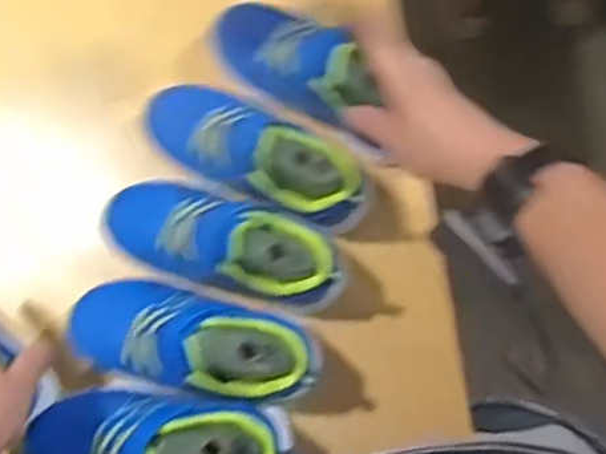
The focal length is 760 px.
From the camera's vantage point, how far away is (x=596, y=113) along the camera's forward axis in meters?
1.390

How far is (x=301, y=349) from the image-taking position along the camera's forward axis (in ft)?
1.768

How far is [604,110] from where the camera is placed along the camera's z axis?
1374 mm

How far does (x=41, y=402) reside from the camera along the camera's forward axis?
57.7cm

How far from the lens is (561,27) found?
1.366m

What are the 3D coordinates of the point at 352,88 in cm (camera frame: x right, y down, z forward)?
(3.6, -10.1, 55.8)

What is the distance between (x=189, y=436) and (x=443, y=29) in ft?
3.603

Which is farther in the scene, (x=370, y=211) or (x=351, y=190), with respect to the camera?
(x=370, y=211)

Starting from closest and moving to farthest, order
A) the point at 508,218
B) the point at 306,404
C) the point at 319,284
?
1. the point at 508,218
2. the point at 319,284
3. the point at 306,404

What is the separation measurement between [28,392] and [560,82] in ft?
3.860

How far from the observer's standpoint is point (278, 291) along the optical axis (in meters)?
0.550

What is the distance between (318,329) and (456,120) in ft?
0.658

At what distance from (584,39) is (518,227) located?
99.0cm

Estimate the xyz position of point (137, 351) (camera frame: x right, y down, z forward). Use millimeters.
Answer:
(-117, 88, 544)

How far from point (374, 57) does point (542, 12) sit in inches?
37.01

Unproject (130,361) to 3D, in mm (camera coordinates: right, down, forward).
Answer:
(-123, 96, 549)

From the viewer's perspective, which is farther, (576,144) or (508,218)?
(576,144)

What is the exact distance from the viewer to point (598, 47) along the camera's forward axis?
132.7cm

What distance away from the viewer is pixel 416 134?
0.531 meters

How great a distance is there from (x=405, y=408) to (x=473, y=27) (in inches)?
39.71

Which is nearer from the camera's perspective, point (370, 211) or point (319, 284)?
point (319, 284)

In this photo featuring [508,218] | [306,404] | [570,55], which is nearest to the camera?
[508,218]

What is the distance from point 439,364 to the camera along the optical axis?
1.929 ft
